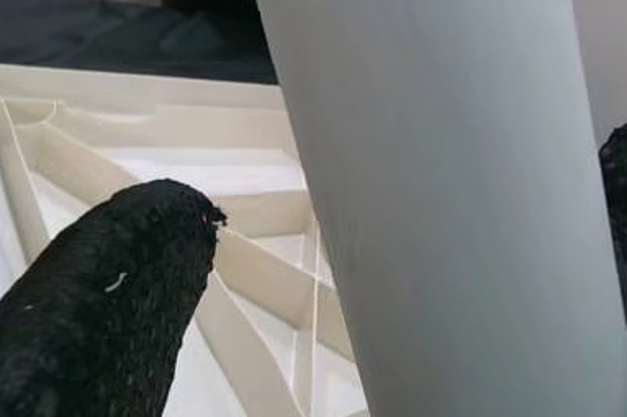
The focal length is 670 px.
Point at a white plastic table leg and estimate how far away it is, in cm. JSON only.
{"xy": [413, 126], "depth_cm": 7.0}
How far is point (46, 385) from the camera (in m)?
0.060
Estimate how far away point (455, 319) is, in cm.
7.3
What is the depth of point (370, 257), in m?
0.077
